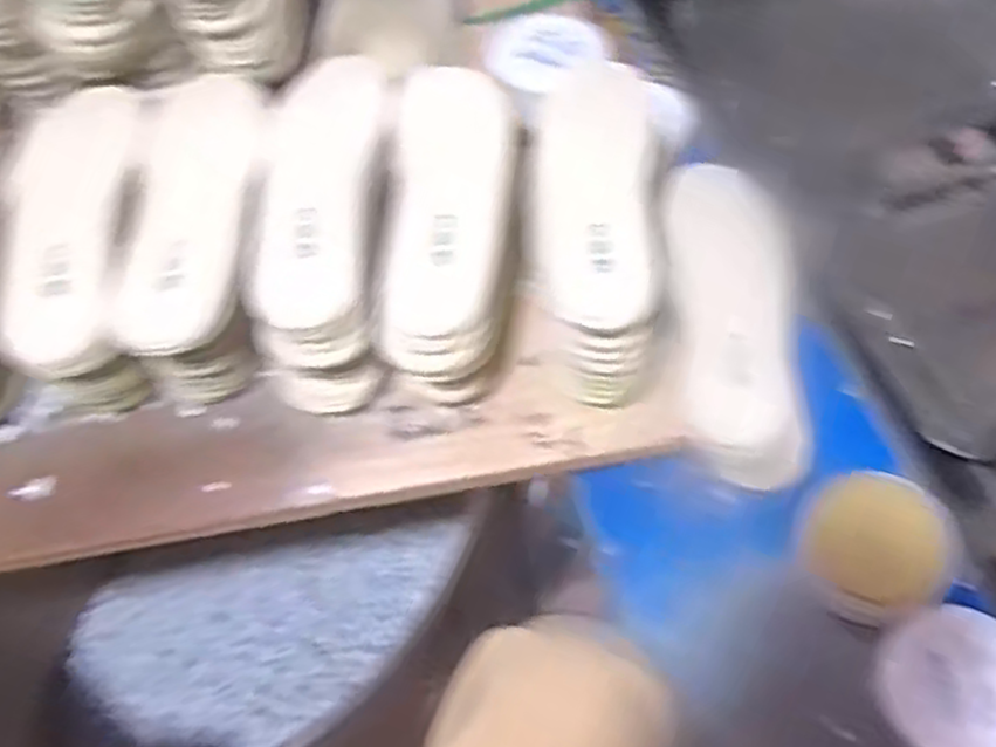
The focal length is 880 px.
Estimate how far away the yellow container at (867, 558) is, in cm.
61.3
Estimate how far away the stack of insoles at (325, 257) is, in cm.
67.5
